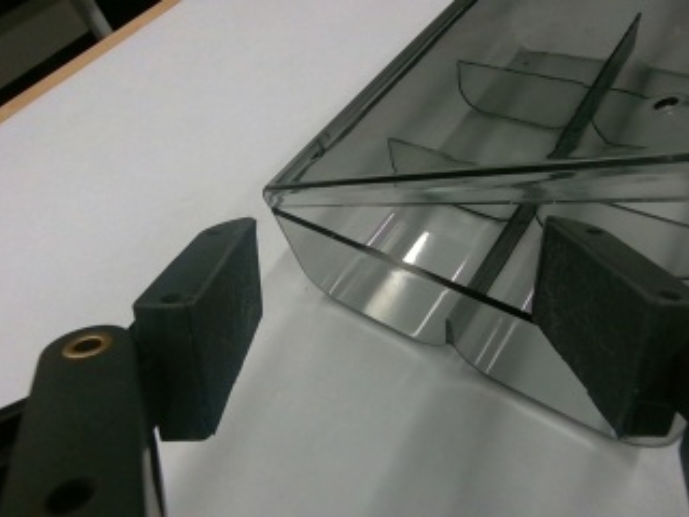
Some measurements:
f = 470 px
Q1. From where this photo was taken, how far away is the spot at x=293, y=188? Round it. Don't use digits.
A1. Six inches.

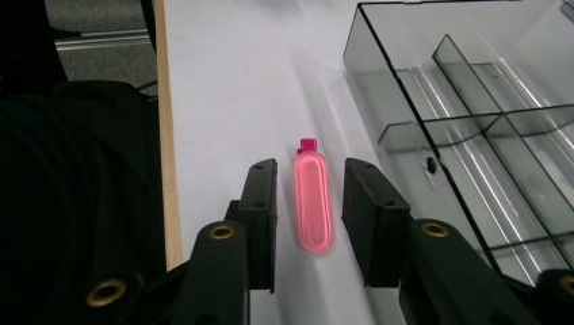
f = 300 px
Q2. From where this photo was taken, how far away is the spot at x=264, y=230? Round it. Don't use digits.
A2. Three inches.

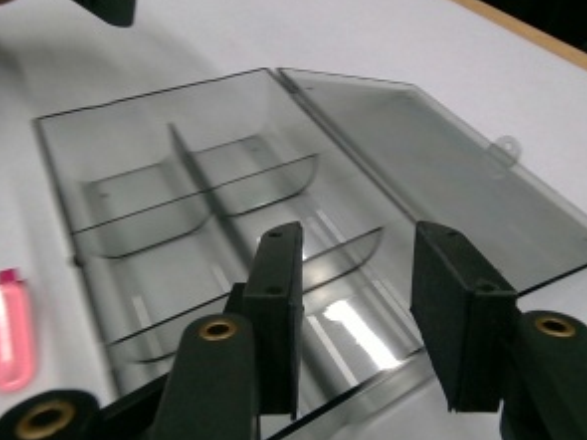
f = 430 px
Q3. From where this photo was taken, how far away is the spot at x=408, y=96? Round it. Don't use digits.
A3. Thirteen inches.

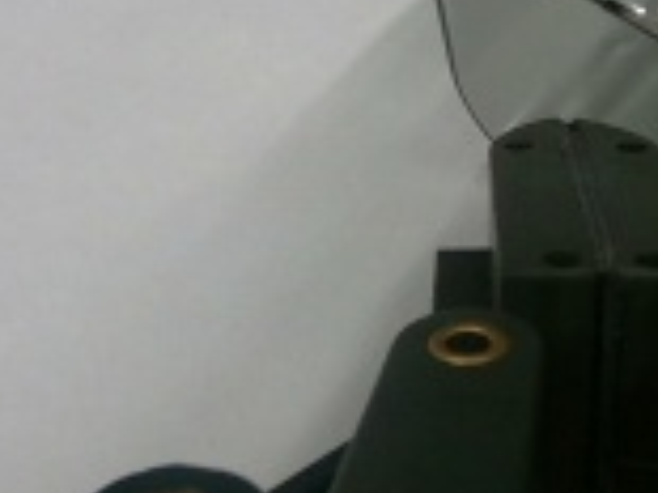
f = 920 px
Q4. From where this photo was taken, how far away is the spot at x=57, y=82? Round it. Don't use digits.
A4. Six inches.

